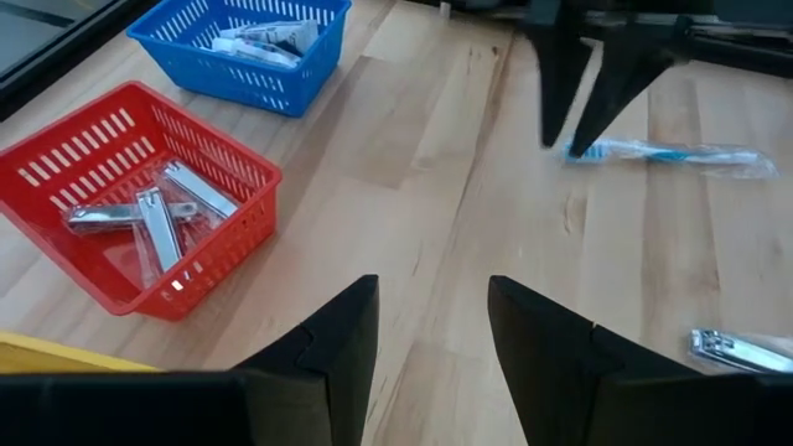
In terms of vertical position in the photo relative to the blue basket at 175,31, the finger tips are further down.
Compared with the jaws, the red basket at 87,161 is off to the left.
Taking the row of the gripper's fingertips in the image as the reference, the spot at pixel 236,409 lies below it.
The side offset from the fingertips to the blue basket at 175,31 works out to 21.0 cm to the left.
